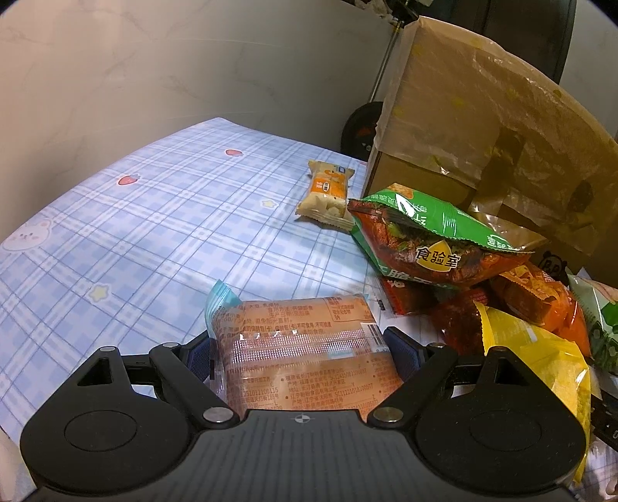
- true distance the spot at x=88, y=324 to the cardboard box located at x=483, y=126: 34.0 centimeters
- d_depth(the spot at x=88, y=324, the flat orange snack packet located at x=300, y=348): 2.8 centimeters
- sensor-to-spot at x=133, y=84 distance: 68.8 centimeters
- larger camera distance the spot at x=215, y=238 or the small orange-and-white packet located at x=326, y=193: the small orange-and-white packet located at x=326, y=193
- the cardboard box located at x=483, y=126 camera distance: 20.1 centimeters
